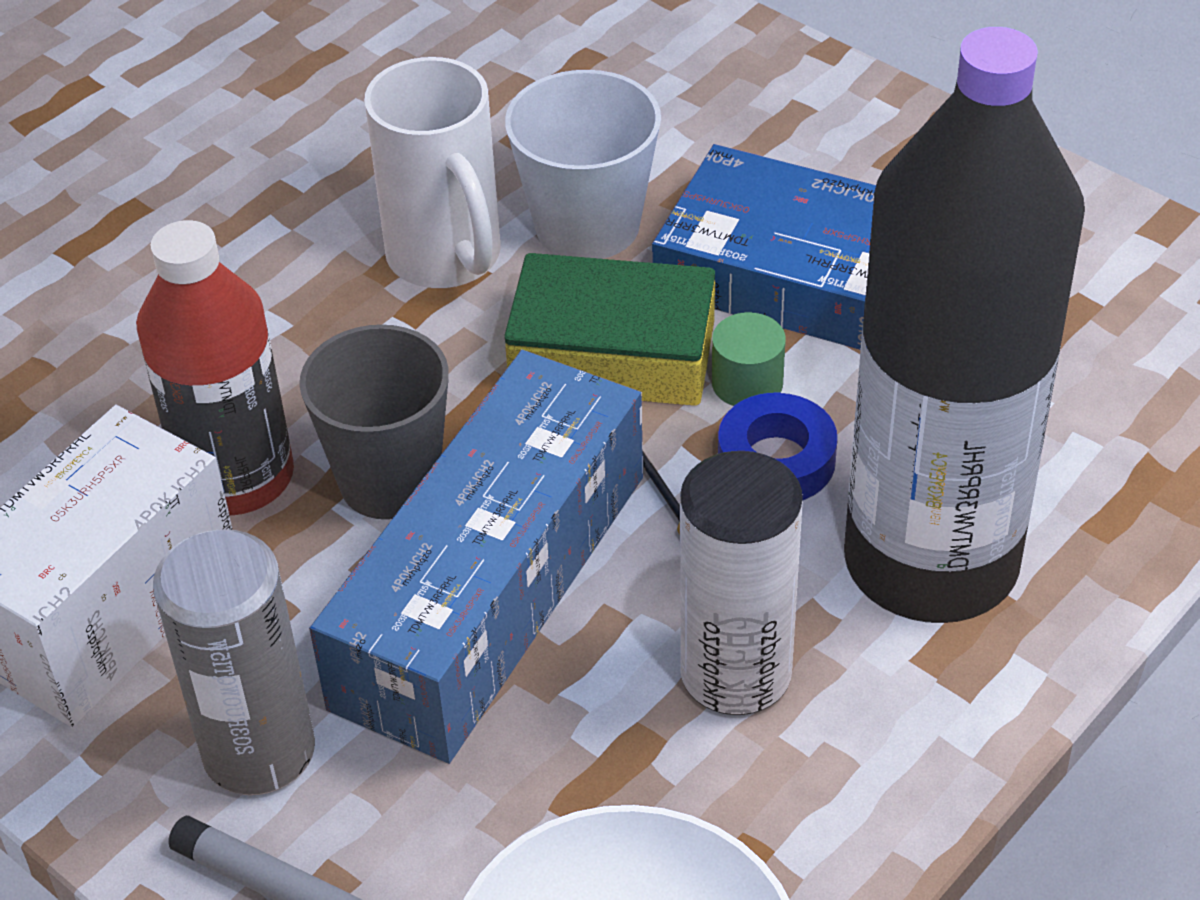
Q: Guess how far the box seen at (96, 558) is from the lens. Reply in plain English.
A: Seen from the camera, the box seen at (96, 558) lies at a depth of 0.999 m.
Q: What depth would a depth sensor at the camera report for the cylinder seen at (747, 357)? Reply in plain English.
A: The z-distance from the camera to the cylinder seen at (747, 357) is 1.139 m.
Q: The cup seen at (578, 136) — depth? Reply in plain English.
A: From the lens, the cup seen at (578, 136) is about 1.256 m away.
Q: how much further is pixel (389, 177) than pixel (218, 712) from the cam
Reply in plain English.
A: Depth-wise, pixel (389, 177) exceeds pixel (218, 712) by 0.228 m.
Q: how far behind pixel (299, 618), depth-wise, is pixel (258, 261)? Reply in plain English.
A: Depth-wise, pixel (258, 261) exceeds pixel (299, 618) by 0.176 m.
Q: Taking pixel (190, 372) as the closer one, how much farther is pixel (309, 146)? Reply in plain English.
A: Measured from the camera, pixel (309, 146) sits behind pixel (190, 372) by 0.275 m.
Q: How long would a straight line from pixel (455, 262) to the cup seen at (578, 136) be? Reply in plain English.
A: The vector from pixel (455, 262) to the cup seen at (578, 136) has a length of 0.109 m.
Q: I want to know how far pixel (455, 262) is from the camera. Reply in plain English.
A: The z-distance from the camera to pixel (455, 262) is 1.218 m.
